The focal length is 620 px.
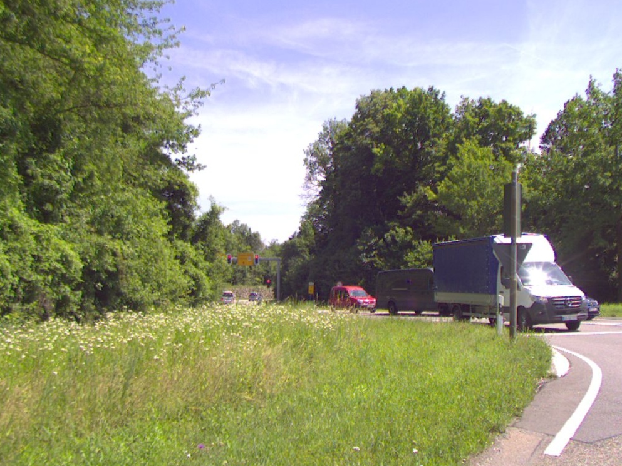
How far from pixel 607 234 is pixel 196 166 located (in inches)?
1486

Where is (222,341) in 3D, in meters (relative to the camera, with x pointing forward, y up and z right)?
(9.92, -1.69, -1.44)

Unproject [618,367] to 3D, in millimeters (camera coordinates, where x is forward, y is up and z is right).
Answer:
(10783, -2208, 5190)

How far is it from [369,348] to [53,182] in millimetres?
8418

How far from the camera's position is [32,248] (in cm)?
1288

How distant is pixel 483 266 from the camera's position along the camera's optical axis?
880 inches

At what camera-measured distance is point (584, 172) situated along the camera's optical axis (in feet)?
171

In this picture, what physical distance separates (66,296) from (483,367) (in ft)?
31.2

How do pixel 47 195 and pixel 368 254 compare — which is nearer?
pixel 47 195

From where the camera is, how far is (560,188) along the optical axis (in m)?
52.3

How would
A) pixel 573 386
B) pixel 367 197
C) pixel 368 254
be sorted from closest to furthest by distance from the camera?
1. pixel 573 386
2. pixel 368 254
3. pixel 367 197

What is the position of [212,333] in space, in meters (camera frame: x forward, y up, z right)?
(9.88, -1.56, -1.60)

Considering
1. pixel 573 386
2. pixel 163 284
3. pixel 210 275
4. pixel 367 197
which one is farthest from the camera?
pixel 367 197

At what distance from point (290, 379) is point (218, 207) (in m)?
22.4

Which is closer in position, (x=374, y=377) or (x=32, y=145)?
(x=374, y=377)

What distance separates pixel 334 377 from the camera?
9.36m

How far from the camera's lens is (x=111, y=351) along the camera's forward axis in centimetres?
831

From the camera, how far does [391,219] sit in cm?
6841

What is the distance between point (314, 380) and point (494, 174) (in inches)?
1744

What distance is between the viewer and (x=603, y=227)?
43333mm

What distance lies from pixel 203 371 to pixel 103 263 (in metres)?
8.91

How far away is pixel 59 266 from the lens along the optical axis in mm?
13691

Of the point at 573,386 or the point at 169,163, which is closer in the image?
the point at 573,386
